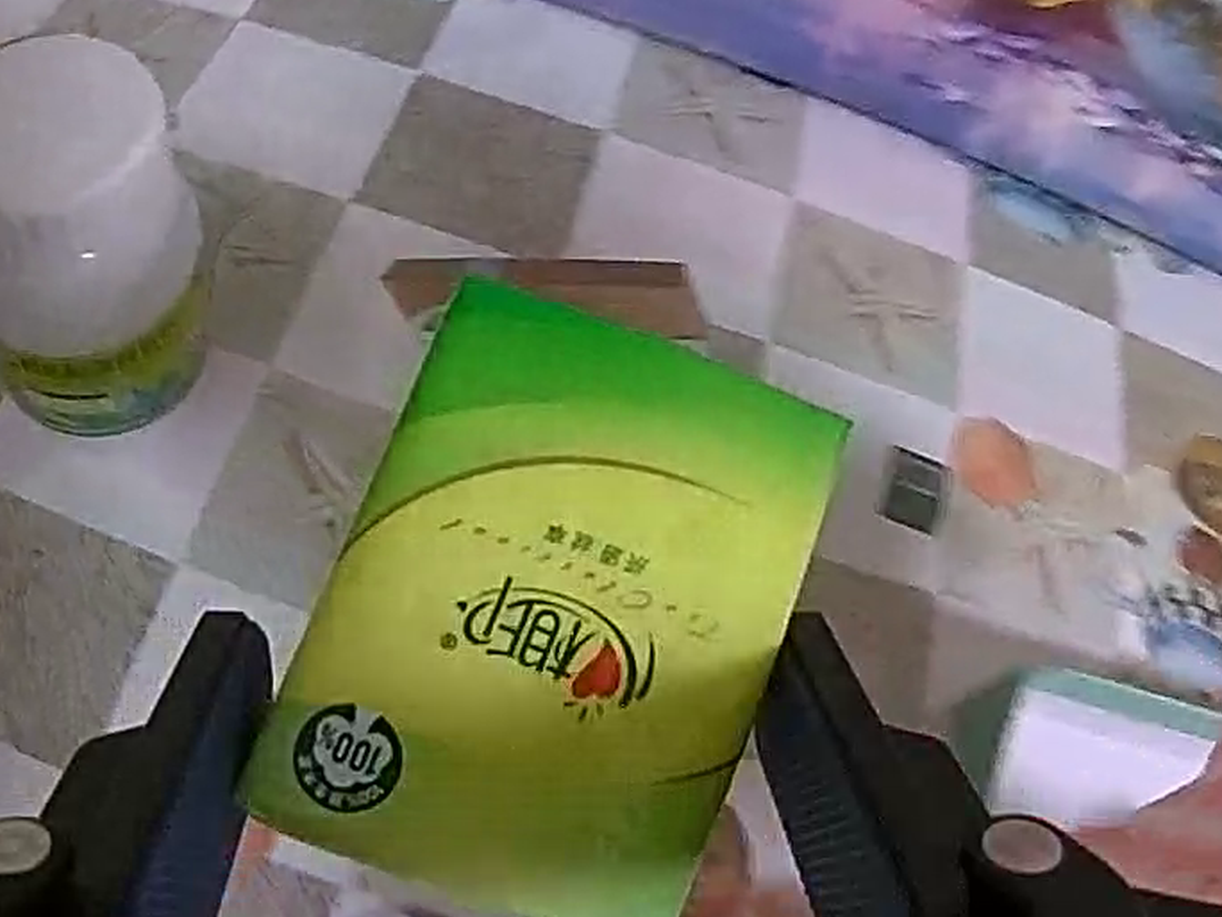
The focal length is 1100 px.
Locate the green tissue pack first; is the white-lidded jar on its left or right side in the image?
left
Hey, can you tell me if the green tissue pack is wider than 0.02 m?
yep
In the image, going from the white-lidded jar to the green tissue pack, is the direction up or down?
down
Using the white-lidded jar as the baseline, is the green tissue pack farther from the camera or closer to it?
closer
